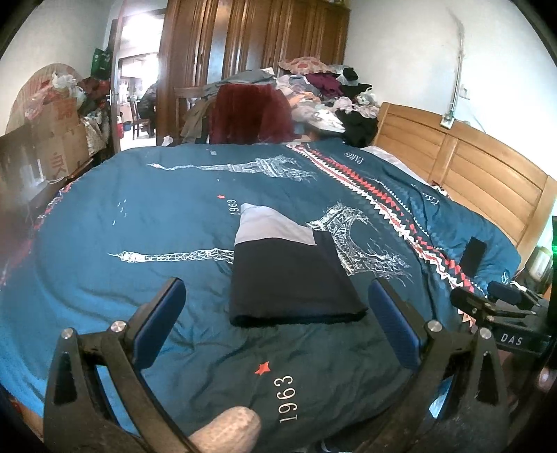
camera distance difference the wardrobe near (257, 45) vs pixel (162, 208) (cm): 92.1
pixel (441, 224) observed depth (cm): 61.5
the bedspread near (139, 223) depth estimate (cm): 52.2
